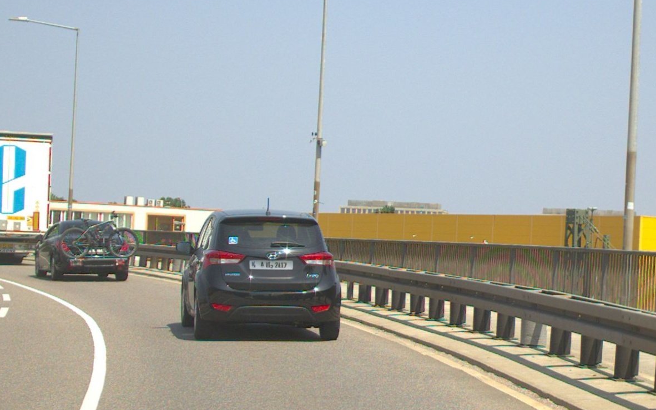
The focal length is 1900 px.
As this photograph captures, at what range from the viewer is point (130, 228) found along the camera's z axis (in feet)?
141

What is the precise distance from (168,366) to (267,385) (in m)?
2.13

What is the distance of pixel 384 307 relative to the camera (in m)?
27.8

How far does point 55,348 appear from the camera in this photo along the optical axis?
67.9 ft

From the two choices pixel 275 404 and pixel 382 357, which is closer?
pixel 275 404

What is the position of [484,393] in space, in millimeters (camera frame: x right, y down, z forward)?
(1312, 1569, 15910)

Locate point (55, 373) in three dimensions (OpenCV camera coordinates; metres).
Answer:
(-2.53, 1.55, 17.71)

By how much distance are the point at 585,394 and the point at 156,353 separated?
20.1ft

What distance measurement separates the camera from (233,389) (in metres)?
16.0

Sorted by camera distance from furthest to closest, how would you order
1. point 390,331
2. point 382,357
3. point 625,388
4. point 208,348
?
point 390,331
point 208,348
point 382,357
point 625,388

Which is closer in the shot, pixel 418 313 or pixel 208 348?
pixel 208 348

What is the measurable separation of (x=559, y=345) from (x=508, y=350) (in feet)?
2.74

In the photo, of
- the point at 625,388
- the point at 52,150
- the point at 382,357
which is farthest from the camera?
the point at 52,150

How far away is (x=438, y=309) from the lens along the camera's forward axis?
2678cm

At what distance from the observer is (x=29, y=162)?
2221 inches

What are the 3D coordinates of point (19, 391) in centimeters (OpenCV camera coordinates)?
(-257, 154, 1589)

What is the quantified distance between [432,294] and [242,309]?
535cm

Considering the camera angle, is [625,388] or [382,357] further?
[382,357]

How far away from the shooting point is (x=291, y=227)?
886 inches

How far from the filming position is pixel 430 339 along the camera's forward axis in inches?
870

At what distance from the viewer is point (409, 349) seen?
20.7m

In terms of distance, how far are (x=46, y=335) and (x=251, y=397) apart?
24.9 ft

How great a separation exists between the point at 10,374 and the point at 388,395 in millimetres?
3696
